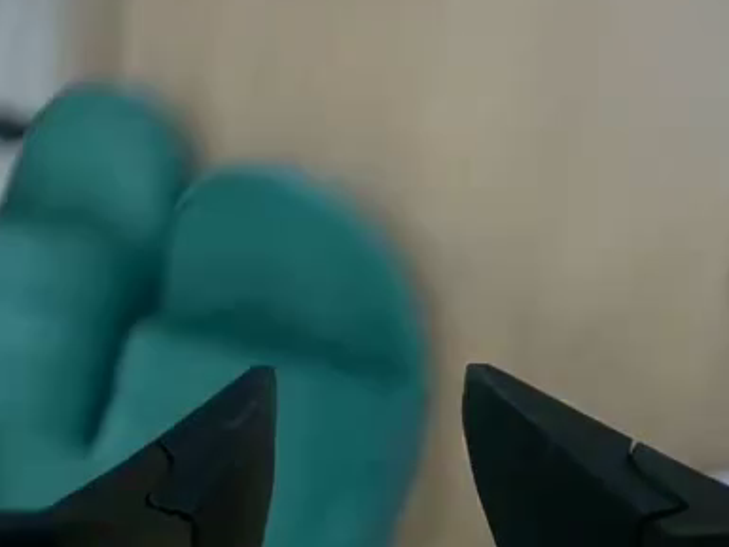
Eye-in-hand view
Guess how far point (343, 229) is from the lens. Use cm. about 19.4 cm
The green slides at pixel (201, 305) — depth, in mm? about 206 mm
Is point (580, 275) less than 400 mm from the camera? yes
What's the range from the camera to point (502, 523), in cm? about 8.8 cm
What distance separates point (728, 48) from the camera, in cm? about 17.4 cm
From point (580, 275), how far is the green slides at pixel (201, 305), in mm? about 120 mm
